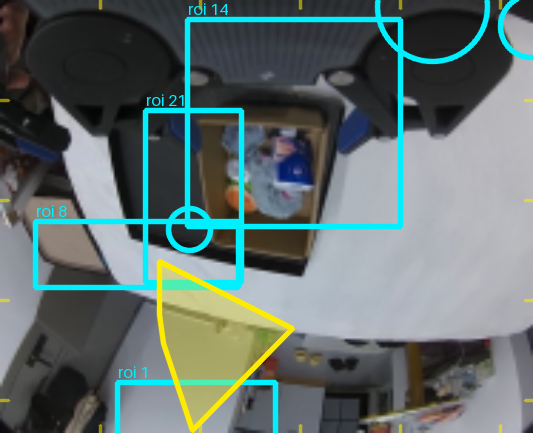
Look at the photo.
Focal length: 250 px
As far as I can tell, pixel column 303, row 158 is 0.310 m from the camera.
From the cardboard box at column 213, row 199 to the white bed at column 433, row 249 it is 0.428 m.
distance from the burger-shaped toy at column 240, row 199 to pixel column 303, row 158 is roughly 0.121 m
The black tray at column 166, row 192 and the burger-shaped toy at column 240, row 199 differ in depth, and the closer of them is the burger-shaped toy.
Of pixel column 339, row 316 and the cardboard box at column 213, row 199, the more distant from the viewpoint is pixel column 339, row 316.
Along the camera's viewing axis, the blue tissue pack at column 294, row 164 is 0.304 m out.
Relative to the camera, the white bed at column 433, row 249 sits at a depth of 0.421 m.
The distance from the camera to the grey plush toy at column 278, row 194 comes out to 0.337 m.
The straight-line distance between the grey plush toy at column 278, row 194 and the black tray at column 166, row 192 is 0.244 m.
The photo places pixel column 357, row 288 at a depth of 0.530 m.
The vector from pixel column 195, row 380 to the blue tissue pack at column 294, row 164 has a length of 1.507 m.
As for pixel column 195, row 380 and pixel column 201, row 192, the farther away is pixel column 195, row 380.
